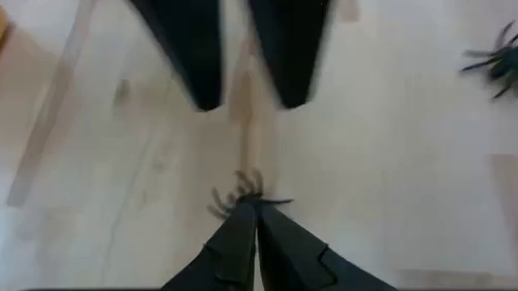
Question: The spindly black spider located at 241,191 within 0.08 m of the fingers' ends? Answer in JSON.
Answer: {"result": true}

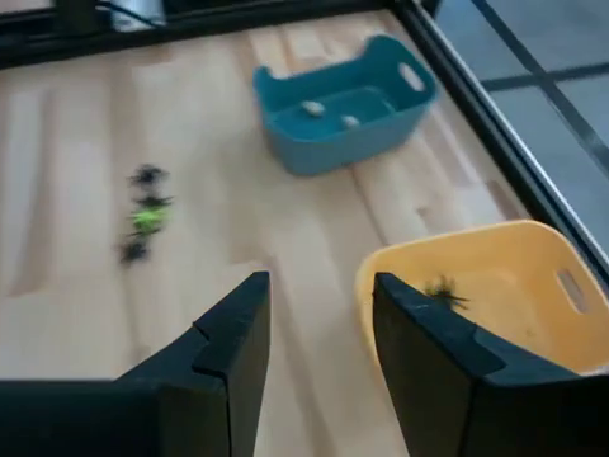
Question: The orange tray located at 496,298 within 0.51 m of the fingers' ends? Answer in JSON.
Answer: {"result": true}

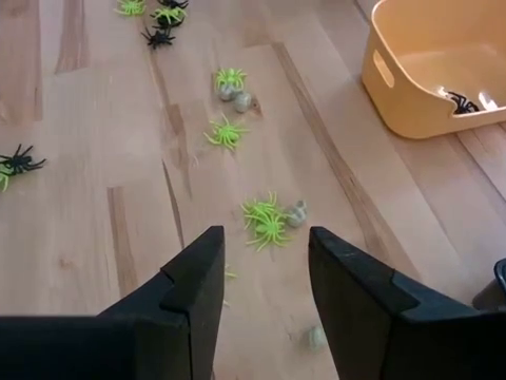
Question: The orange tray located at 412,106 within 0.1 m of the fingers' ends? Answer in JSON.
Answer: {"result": false}

